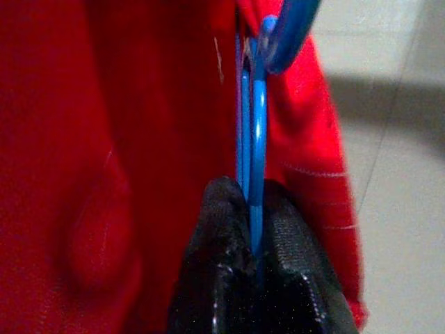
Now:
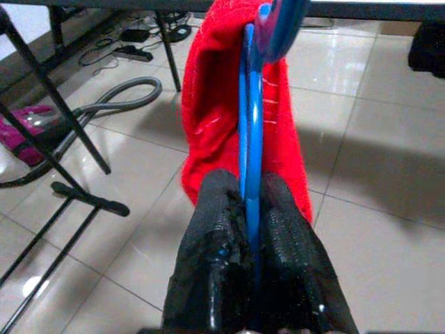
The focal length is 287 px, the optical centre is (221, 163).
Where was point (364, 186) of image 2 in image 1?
[426, 131]
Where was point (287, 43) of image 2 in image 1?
on the gripper
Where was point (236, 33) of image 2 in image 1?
moved
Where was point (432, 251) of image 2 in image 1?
out of view
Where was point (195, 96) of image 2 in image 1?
moved
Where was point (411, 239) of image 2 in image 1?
out of view
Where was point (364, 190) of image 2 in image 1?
[426, 135]
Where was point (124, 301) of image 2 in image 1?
hidden
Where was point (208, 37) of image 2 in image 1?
moved
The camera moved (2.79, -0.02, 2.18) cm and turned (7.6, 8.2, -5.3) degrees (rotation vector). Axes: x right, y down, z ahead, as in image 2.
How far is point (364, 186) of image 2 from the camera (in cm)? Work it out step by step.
Same point in image 1: (426, 131)
Lens distortion: small
With the camera's turn undone = (426, 131) rotated by (-7.6, -8.2, 5.3) degrees = (369, 186)
Disparity in x = 369 − 364 = 5 px, too small to triangulate
Estimated depth ≈ 96.4 cm
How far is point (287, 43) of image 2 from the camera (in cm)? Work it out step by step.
Same point in image 1: it moves with the camera, so can't triangulate
Estimated depth ≈ 5.8 cm
